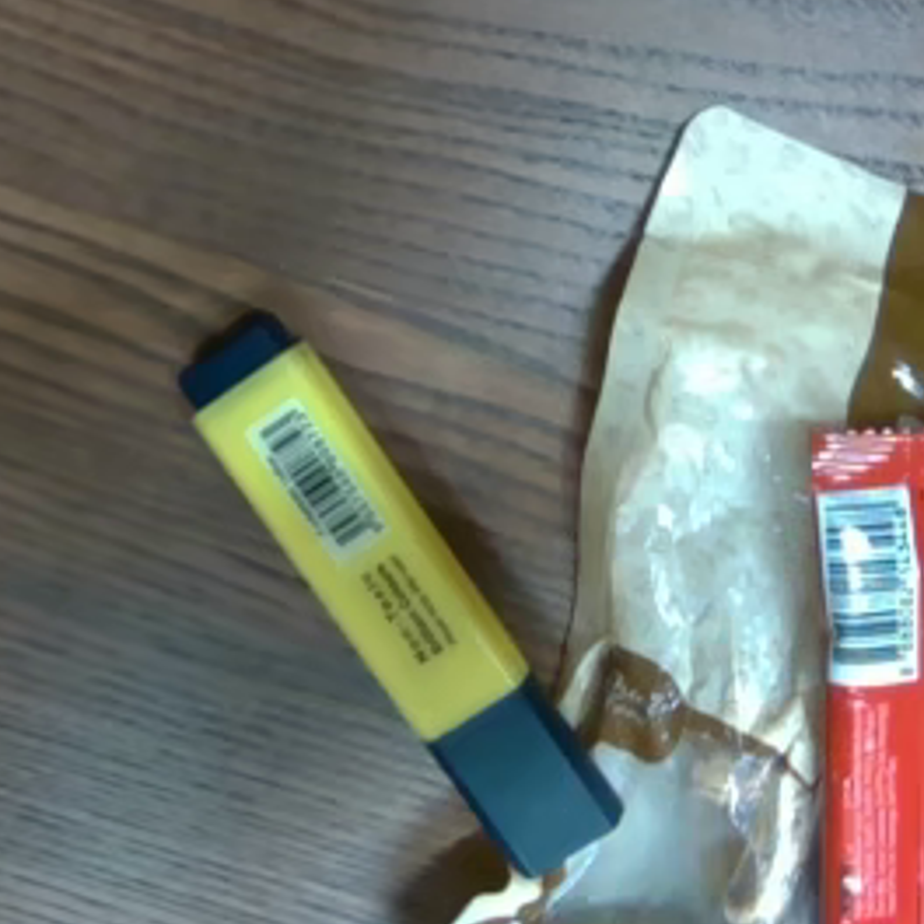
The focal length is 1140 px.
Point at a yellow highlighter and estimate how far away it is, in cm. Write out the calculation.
Location: (281, 428)
Edges: (220, 340), (580, 844)
Span in the image = sqrt((580 - 220)^2 + (844 - 340)^2) = 619 px
Physical span ≈ 11.6 cm
Distance from the camera = focal length * physical span / span in the image = 1140 * 11.6 / 619 = 21.4 cm
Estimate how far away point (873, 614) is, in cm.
18.7
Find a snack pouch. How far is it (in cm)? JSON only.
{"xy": [834, 306], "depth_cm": 20.3}
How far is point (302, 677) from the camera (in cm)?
23.1
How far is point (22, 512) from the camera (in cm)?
22.3
